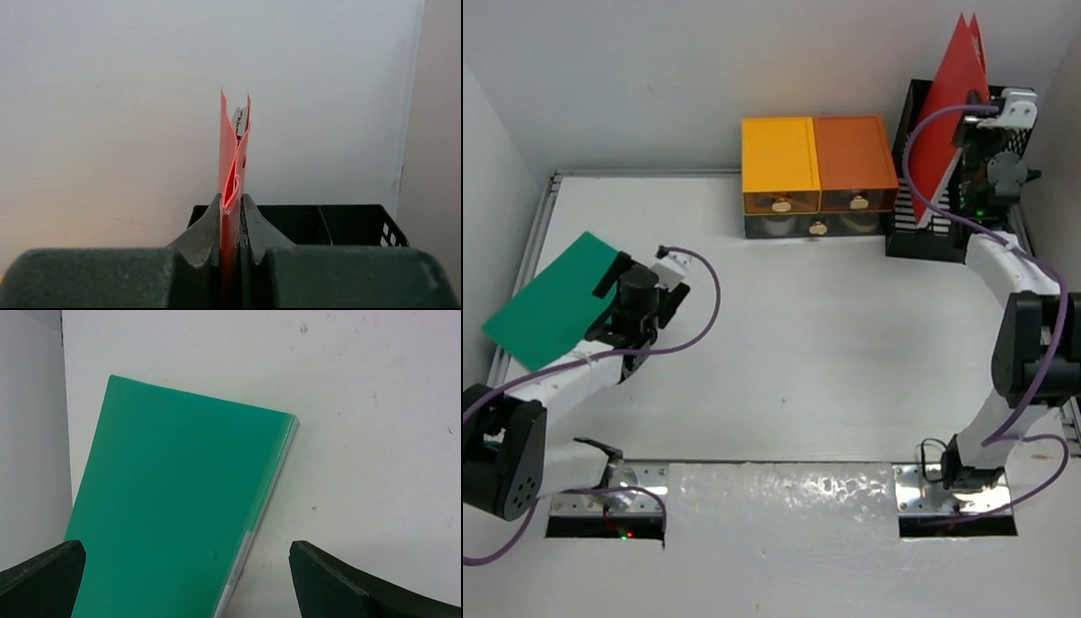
How far across, left or right, is the folder at (x=170, y=550) from the jaws in centimetres?
Answer: 1.8 cm to the left, roughly.
Looking at this photo, what's the depth of the folder at (x=170, y=550) in centimetres?
Answer: I'd say 28.6 cm.
